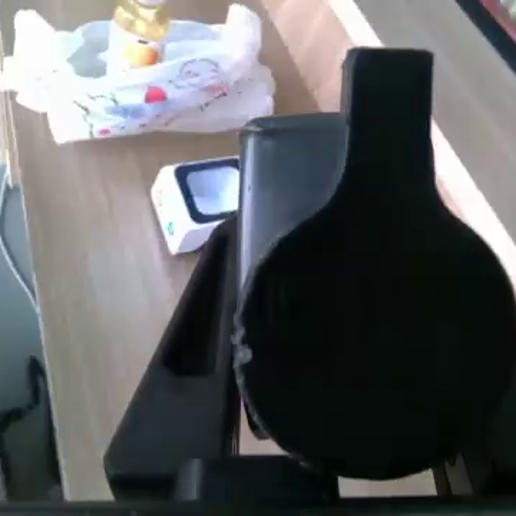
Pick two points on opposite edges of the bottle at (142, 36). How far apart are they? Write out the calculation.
Actual size ≈ 6.5 cm
Edge pixels: (109, 36), (165, 36)
Size in the image = 165 - 109 = 56 px
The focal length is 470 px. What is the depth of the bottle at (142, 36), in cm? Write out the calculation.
Depth = focal length × actual size / size in the image = 470 × 6.5 / 56 = 54.6 cm
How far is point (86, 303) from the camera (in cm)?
46.3
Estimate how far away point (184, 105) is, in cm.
58.8
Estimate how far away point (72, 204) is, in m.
0.517
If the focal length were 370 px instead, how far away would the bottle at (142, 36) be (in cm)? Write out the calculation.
Depth = focal length × actual size / size in the image = 370 × 6.5 / 56 = 42.9 cm
